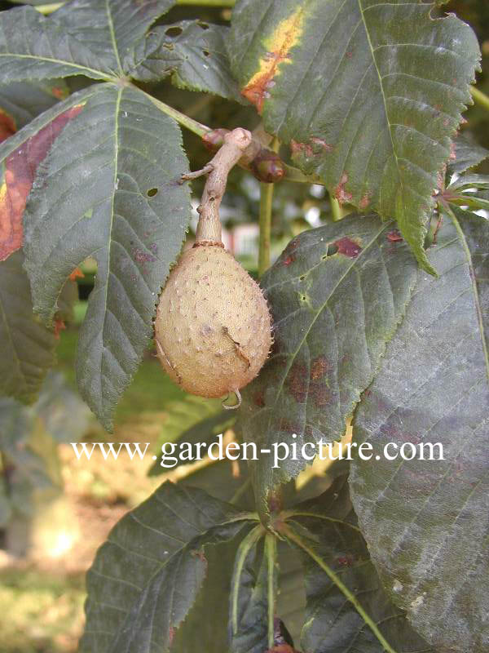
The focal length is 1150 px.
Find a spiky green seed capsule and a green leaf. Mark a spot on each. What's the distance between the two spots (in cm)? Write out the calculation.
Spiky green seed capsule: at (212, 323), depth ≈ 36.4 cm
Green leaf: at (110, 231), depth ≈ 37.5 cm
Offset in the image plane ≈ 4.5 cm
Depth offset = 37.5 - 36.4 = 1.1 cm
Total distance = √(offset in the image plane² + depth offset²) = √(4.5² + 1.1²) = 4.6 cm
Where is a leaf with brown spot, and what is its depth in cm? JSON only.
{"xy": [324, 337], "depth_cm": 37.2}
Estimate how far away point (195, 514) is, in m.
0.47
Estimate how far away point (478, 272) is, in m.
0.37
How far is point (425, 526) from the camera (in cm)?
36.1
